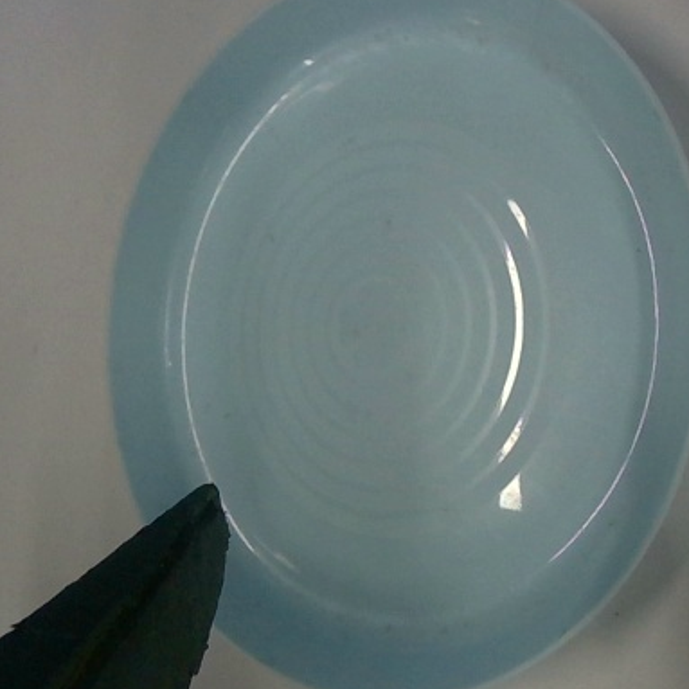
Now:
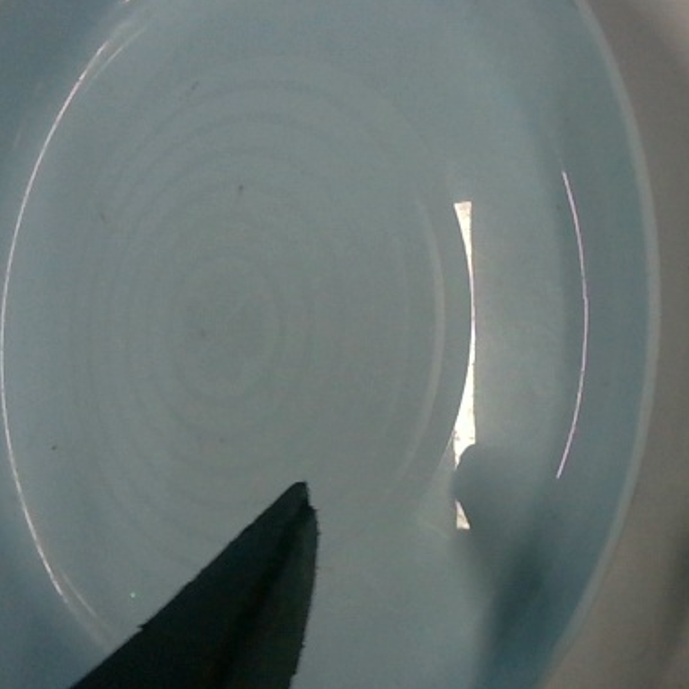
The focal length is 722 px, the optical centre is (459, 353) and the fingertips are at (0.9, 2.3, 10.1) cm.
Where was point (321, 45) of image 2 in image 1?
[455, 116]
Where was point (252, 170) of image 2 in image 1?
[397, 208]
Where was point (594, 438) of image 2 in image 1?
[660, 419]
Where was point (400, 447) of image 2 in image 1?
[510, 423]
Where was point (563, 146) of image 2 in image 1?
[644, 206]
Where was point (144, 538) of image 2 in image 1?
[302, 485]
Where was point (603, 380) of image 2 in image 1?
[668, 377]
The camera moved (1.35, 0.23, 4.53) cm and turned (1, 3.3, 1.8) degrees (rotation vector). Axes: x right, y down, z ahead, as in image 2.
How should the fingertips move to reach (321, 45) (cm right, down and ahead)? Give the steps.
In image 1: (455, 116)
Lens distortion: small
With the camera's turn undone = (455, 116) rotated by (-1, -3.3, -1.8) degrees = (406, 130)
Shift in x = 406 - 321 = 85 px
Pixels from centre = 406 - 459 = -53 px
Depth = (focal length · move right - pixels from centre · move ahead) / shift = (722 · 1.35 - (-53) · 4.53) / 85 = (974.7 - (-240.09)) / 85 = 1214.79 / 85 = 14.3 cm
Right of the camera = (x - centre x) · depth / focal length = (321 - 459) · 14.3 / 722 = -2.7 cm
Down from the camera = (y - centre y) · depth / focal length = (45 - 353) · 14.3 / 722 = -6.1 cm
Offset = (right, down, depth) - fingertips = (-2.7, -6.1, 14.3) - (0.9, 2.3, 10.1) = (-3.6, -8.4, 4.2) cm
Between the fingers? no
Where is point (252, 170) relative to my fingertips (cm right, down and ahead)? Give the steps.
In image 1: (397, 208)
Lens distortion: small
With the camera's turn undone = (397, 208) rotated by (-1, -3.3, -1.8) degrees = (351, 223)
Shift in x = 351 - 252 = 99 px
Pixels from centre = 351 - 459 = -108 px
Depth = (focal length · move right - pixels from centre · move ahead) / shift = (722 · 1.35 - (-108) · 4.53) / 99 = (974.7 - (-489.24)) / 99 = 1463.94 / 99 = 14.8 cm
Right of the camera = (x - centre x) · depth / focal length = (252 - 459) · 14.8 / 722 = -4.2 cm
Down from the camera = (y - centre y) · depth / focal length = (170 - 353) · 14.8 / 722 = -3.8 cm
Offset = (right, down, depth) - fingertips = (-4.2, -3.8, 14.8) - (0.9, 2.3, 10.1) = (-5.1, -6.1, 4.7) cm
Between the fingers? no
